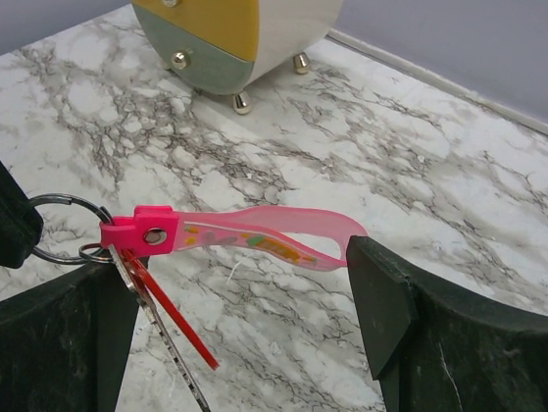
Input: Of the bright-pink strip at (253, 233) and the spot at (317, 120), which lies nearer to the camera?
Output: Pretty sure it's the bright-pink strip at (253, 233).
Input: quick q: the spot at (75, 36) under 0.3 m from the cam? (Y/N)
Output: N.
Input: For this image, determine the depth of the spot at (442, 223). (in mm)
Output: That's 404 mm.
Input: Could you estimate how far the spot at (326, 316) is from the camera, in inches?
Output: Approximately 13.3 in.
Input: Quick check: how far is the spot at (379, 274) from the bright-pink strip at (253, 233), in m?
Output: It's about 0.048 m.
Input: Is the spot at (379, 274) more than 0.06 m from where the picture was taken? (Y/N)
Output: Y.
